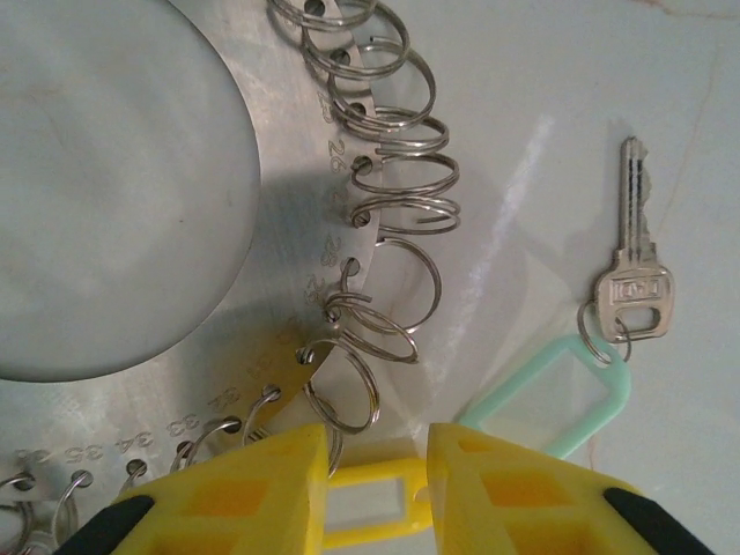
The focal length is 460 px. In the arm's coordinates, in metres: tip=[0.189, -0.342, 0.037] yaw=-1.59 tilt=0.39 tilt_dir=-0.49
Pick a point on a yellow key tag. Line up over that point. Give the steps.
Yellow key tag: pixel (370, 467)
Where the gripper would land: (364, 411)
Gap right in the image ≈ 0.001 m
Gap up in the image ≈ -0.015 m
Image right, in the arm's axes = (cos(yaw), sin(yaw)) = (cos(-1.59), sin(-1.59)) = (-0.019, -1.000)
Image up, in the arm's axes = (-sin(yaw), cos(yaw)) = (1.000, -0.019)
Move = gap right * image right + gap up * image up = 0.001 * (-0.019, -1.000) + (-0.015) * (1.000, -0.019) = (-0.015, -0.001) m
Goal = tip + move = (0.189, -0.342) + (-0.015, -0.001) = (0.174, -0.343) m
Length of the move = sqrt((-0.015)^2 + (-0.001)^2) = 0.015 m
Lined up already (within 0.02 m)? 0.015 < 0.02, so yes
